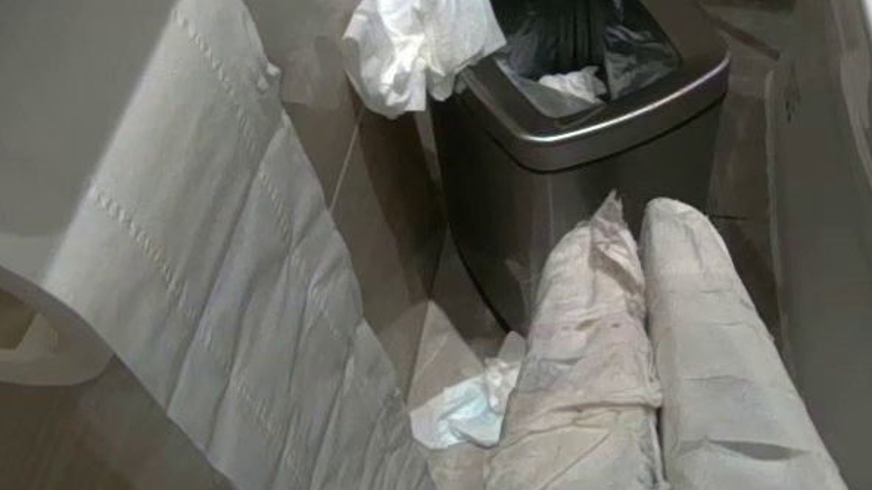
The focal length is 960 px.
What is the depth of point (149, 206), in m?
0.224
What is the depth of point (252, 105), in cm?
26.3
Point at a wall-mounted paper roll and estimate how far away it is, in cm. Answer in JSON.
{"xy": [80, 161], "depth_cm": 20.7}
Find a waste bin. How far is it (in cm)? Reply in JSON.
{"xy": [545, 150], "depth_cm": 65.5}
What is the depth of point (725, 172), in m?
0.984
